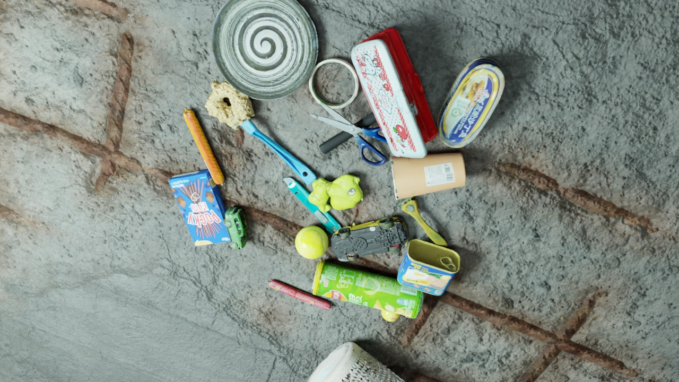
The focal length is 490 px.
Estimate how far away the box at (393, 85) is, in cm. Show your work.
Opposite edges: (370, 36), (423, 157)
Actual span ≈ 21.0 cm
Span in the image = sqrt((423 - 370)^2 + (157 - 36)^2) = 132 px
Distance = focal length * actual span / span in the image = 490 * 21.0 / 132 = 78.0 cm
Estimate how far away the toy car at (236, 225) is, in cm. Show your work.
Opposite edges: (231, 206), (240, 249)
Actual span ≈ 8.8 cm
Span in the image = sqrt((240 - 231)^2 + (249 - 206)^2) = 44 px
Distance = focal length * actual span / span in the image = 490 * 8.8 / 44 = 98.0 cm
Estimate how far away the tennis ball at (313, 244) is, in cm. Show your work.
Opposite edges: (294, 242), (328, 242)
Actual span ≈ 6.7 cm
Span in the image = 328 - 294 = 34 px
Distance = focal length * actual span / span in the image = 490 * 6.7 / 34 = 96.6 cm
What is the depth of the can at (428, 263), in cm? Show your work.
Opposite edges: (406, 252), (459, 270)
Actual span ≈ 10.8 cm
Span in the image = sqrt((459 - 406)^2 + (270 - 252)^2) = 56 px
Distance = focal length * actual span / span in the image = 490 * 10.8 / 56 = 94.5 cm
